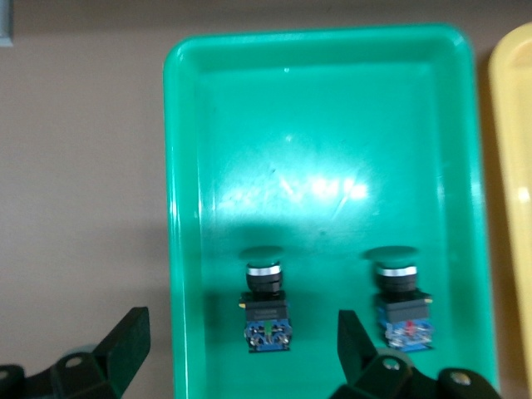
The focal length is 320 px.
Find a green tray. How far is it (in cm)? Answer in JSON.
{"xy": [324, 145], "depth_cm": 28.3}
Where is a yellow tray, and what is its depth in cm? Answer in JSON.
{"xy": [510, 64], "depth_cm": 25.8}
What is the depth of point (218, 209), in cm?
28.2
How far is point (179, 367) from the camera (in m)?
0.254
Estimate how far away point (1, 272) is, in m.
0.281
